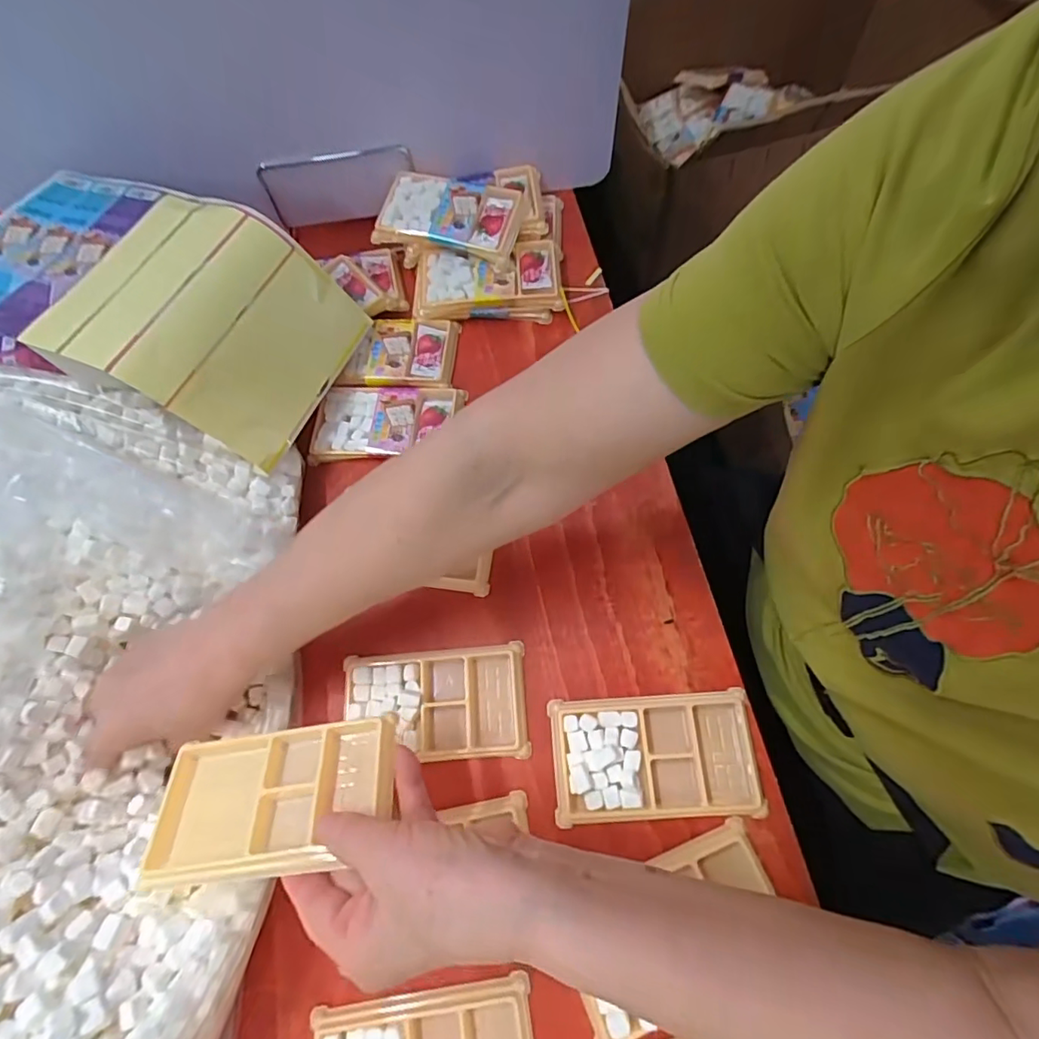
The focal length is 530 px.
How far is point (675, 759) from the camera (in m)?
0.36
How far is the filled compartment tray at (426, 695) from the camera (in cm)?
39.5
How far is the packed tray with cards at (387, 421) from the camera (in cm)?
47.9
